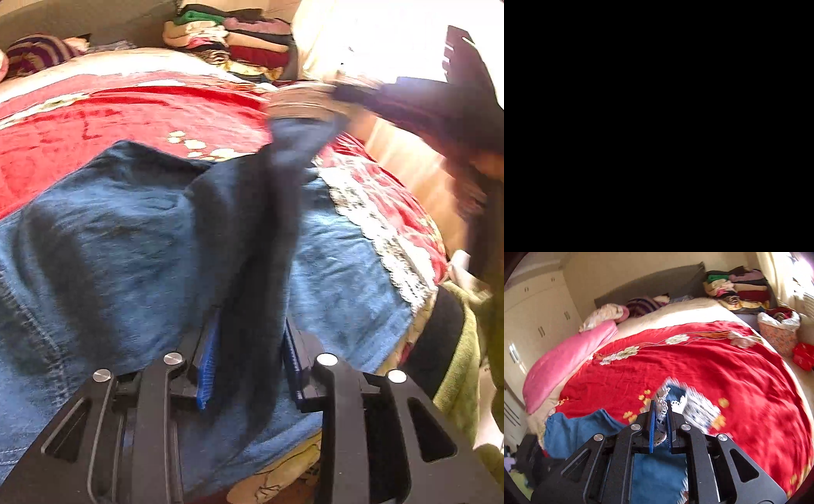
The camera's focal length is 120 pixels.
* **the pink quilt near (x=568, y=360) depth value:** 0.667 meters
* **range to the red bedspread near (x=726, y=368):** 0.266 meters
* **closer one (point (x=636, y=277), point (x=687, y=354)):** point (x=687, y=354)
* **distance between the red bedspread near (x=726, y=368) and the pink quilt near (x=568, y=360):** 0.913 meters
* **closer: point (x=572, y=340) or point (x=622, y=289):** point (x=572, y=340)
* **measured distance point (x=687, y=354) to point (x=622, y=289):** 2.120 meters
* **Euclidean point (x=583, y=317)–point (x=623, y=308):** 1.724 meters
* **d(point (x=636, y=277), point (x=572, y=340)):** 1.694 meters
